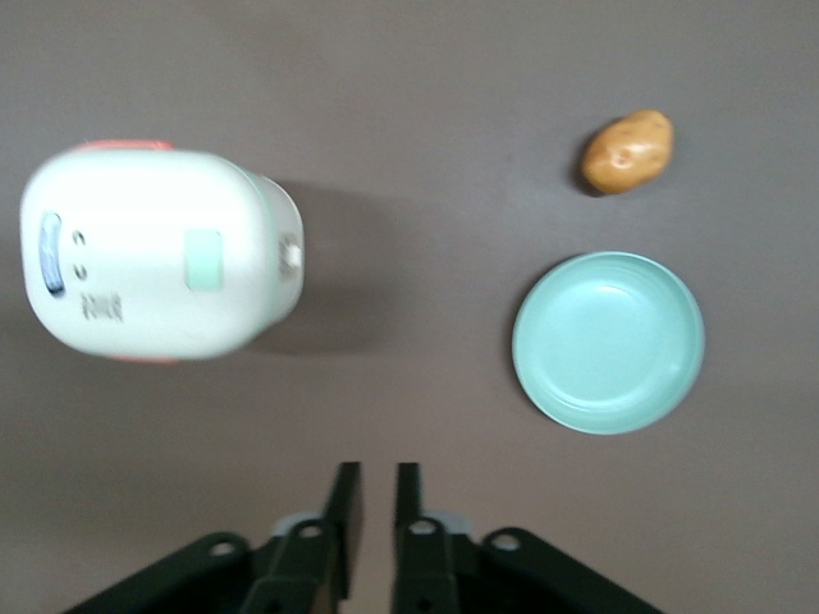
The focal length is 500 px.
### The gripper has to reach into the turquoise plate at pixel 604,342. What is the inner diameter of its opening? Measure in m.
0.19

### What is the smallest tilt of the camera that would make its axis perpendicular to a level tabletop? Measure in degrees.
8

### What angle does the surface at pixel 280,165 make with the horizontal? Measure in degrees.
0

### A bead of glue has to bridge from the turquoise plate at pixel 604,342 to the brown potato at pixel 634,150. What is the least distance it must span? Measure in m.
0.06

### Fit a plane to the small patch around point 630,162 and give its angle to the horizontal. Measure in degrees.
14

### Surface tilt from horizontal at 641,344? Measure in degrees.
1

